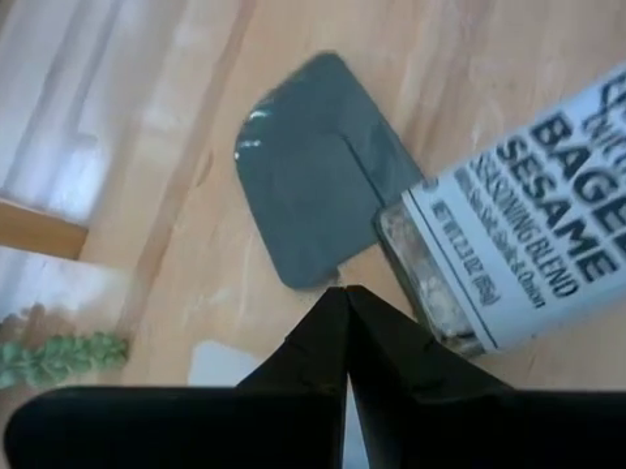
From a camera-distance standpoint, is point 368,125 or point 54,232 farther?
point 54,232

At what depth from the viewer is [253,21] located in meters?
0.213

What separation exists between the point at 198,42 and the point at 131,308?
0.145 m

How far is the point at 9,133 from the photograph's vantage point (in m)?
0.304

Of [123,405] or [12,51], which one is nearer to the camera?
[123,405]

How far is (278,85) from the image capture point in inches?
7.64

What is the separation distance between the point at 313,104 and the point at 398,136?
0.132 ft

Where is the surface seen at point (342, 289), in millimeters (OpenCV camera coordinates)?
(7, 14, 105)

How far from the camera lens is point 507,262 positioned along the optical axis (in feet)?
0.296

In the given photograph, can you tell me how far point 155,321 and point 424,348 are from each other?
0.497 ft

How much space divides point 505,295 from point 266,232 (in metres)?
0.098

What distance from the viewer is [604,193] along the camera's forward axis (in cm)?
8.6

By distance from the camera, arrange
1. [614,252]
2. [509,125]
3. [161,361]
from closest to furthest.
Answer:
[614,252] → [509,125] → [161,361]

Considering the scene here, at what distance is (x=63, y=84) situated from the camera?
11.21 inches

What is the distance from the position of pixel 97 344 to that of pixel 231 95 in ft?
0.449

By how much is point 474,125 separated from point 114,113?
204 mm

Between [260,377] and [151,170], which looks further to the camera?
[151,170]

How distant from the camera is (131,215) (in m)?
0.218

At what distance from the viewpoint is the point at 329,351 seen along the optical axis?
0.233 feet

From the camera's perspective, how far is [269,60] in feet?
0.658

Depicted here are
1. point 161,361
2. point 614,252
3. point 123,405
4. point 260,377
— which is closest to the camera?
point 123,405

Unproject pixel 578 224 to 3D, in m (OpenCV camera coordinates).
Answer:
(0.054, -0.002, 0.087)

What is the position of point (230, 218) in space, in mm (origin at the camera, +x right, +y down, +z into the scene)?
(-37, -7, 187)
